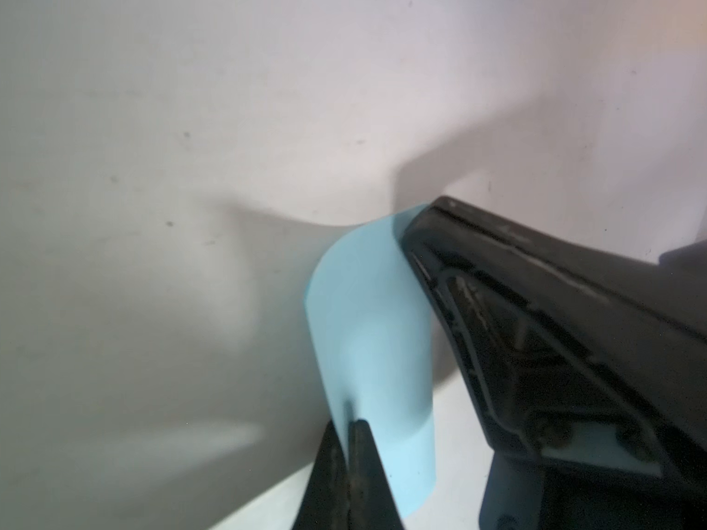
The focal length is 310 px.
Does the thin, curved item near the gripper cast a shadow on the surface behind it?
Yes, it does.
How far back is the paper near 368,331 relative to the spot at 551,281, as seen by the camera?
0.021 meters.
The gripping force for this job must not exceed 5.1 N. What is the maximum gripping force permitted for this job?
5.1 N
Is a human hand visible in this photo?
No, none is visible.
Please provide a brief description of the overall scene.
A thin, light blue, sheet-like item curves between the dark parts of a gripper. Behind it is a pale surface with a few small specks and soft shadows.
